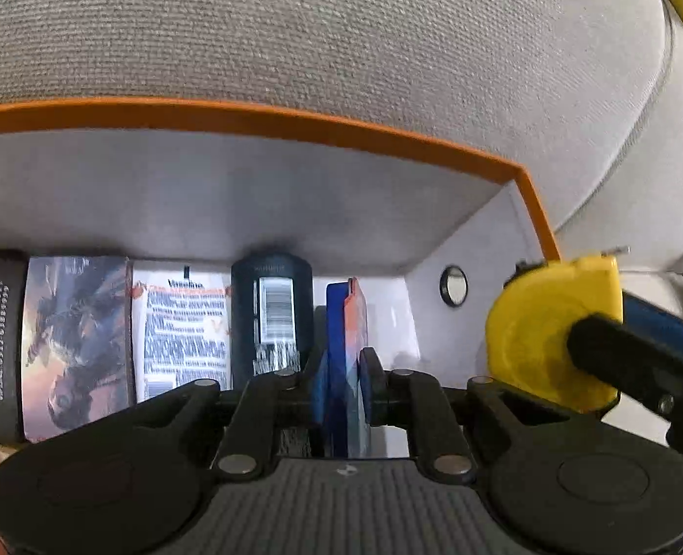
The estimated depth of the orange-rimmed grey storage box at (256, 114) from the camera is 9.3 centimetres.
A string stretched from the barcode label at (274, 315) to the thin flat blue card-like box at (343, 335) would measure 3.4 centimetres.
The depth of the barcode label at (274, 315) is 15.0 centimetres.
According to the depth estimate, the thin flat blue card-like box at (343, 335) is 13.2 centimetres from the camera.
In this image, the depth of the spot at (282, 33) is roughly 10.5 centimetres.
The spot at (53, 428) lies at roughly 10.2 centimetres from the camera.
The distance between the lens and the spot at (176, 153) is 10.0 centimetres.
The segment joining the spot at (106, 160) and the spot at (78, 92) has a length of 3.6 centimetres.
